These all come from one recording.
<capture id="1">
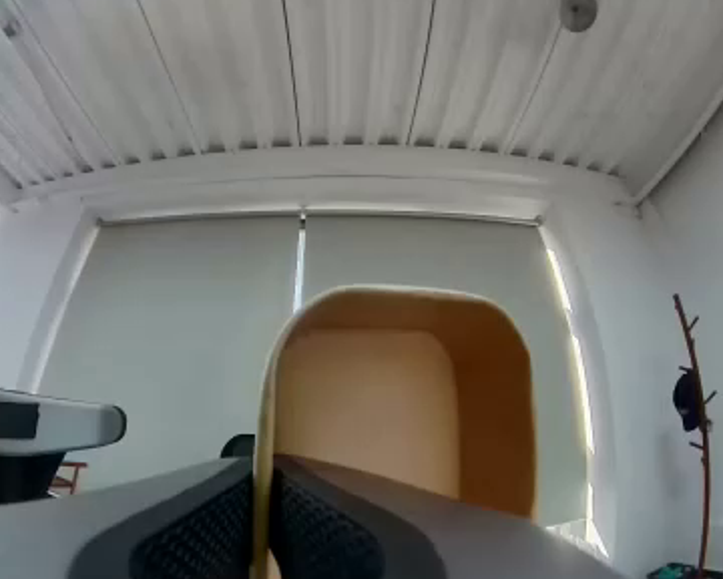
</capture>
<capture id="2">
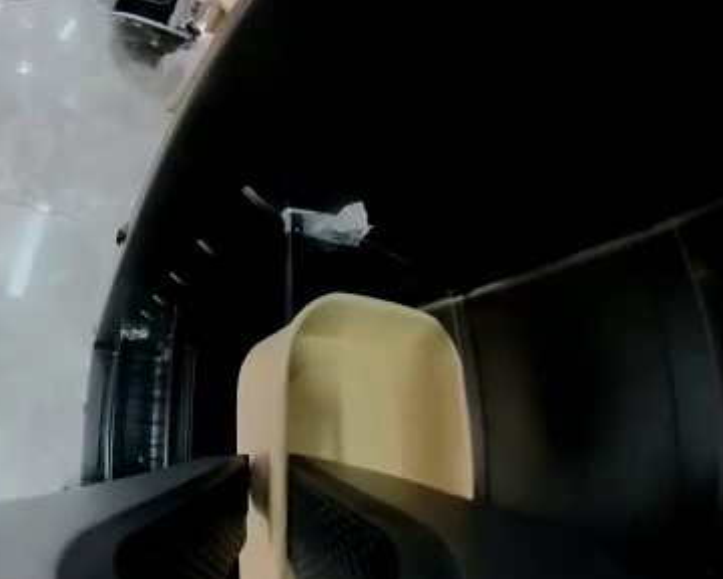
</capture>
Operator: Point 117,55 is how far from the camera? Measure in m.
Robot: 0.73 meters
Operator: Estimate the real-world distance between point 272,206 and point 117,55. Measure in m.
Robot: 1.28 meters
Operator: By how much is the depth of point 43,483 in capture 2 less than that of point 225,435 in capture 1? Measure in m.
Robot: 1.01 meters
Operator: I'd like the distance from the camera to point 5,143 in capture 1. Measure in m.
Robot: 1.20 meters
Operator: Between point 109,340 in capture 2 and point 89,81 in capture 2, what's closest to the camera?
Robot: point 109,340 in capture 2
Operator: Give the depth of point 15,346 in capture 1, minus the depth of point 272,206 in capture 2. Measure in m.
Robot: 0.94 meters
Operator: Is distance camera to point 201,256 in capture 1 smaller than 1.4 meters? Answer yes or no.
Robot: no
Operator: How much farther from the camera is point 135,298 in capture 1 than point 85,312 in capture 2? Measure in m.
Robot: 1.08 meters
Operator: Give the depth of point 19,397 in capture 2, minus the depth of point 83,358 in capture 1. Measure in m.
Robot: -1.00 meters
